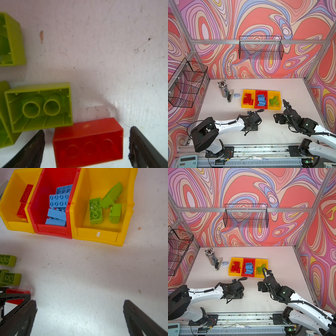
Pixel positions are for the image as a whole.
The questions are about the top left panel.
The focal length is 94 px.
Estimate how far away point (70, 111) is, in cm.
7.7
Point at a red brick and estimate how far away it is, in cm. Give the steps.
Pixel: (87, 145)
Edge pixels: (53, 149), (123, 137)
Size in pixels = √((123 - 53)² + (149 - 137)²) = 71 px
Physical size ≈ 6.4 cm
Depth = focal length × physical size / size in pixels = 94 × 6.4 / 71 = 8.5 cm
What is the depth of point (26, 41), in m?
0.08
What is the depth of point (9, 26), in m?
0.06
